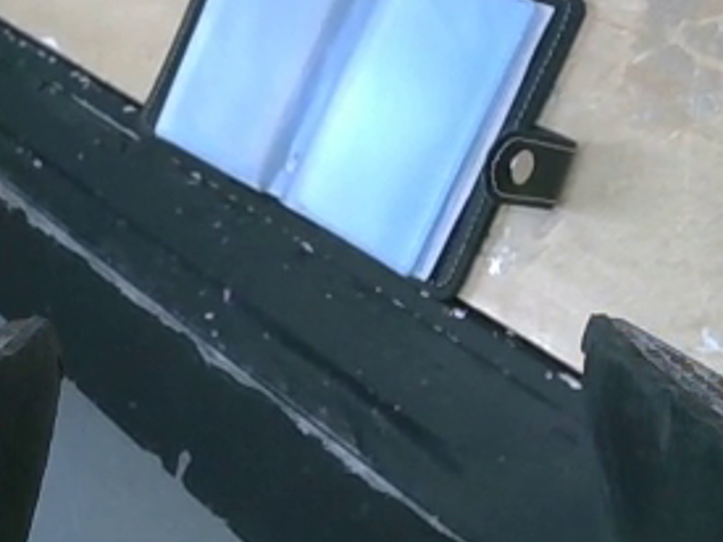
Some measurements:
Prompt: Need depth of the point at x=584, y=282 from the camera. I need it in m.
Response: 0.311 m.

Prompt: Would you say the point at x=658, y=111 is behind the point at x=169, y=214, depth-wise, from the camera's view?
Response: No.

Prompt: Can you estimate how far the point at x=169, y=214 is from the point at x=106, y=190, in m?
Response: 0.038 m.

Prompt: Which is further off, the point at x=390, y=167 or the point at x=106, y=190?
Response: The point at x=106, y=190.

